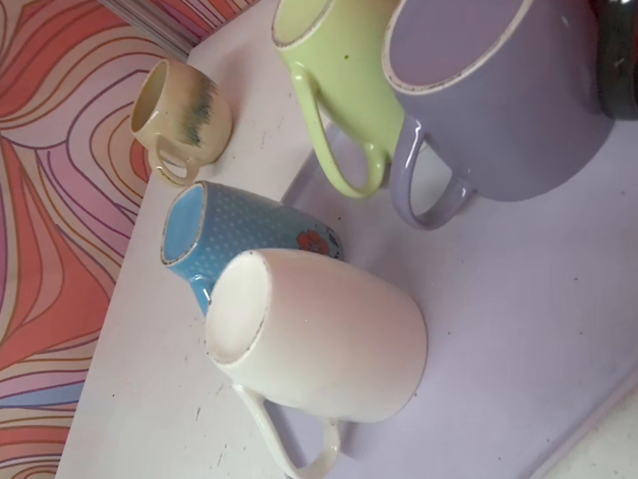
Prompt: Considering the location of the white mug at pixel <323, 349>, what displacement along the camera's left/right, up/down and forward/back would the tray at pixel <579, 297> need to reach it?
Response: 11.7 cm to the left; 2.3 cm down; 0.2 cm forward

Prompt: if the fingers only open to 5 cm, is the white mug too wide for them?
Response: Yes

